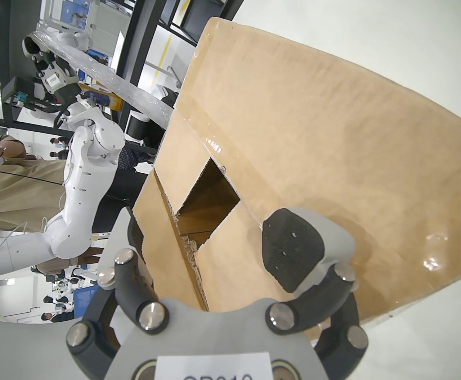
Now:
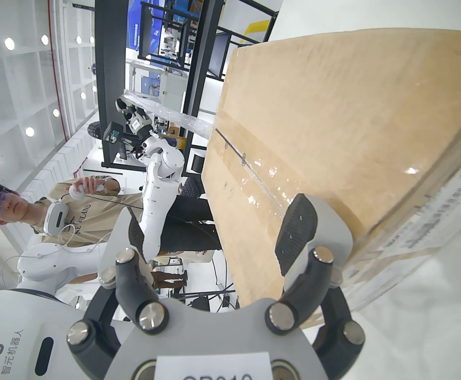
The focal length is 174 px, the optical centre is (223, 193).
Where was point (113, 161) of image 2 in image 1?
[17, 118]
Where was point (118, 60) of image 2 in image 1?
out of view
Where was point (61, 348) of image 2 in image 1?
out of view
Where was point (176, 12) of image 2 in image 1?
out of view
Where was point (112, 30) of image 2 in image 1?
out of view
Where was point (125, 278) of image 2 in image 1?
on the gripper
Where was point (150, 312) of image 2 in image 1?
on the gripper
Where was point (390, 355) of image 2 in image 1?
hidden
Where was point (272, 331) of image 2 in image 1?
on the gripper
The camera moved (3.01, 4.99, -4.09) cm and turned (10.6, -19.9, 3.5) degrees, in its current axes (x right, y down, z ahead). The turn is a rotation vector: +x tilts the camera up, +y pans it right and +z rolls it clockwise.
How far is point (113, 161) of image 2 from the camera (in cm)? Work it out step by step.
Same point in image 1: (17, 118)
Lens distortion: too large to triangulate
Depth by eye ≈ 80.6 cm
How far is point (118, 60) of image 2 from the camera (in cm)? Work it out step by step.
Same point in image 1: out of view, so can't triangulate
Depth by eye ≈ 66.8 cm
